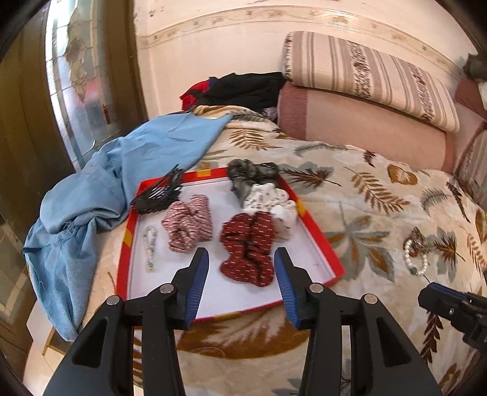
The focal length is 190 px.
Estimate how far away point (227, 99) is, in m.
0.677
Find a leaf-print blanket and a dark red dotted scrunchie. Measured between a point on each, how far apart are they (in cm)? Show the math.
Leaf-print blanket: at (367, 201), depth ≈ 31.8 cm
Dark red dotted scrunchie: at (247, 237), depth ≈ 21.3 cm
Gap in the image plane ≈ 25.2 cm
Depth gap = 31.8 - 21.3 = 10.5 cm
Total distance = √(gap in the image plane² + depth gap²) = √(25.2² + 10.5²) = 27.3 cm
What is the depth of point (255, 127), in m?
0.585
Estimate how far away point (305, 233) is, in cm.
26.1
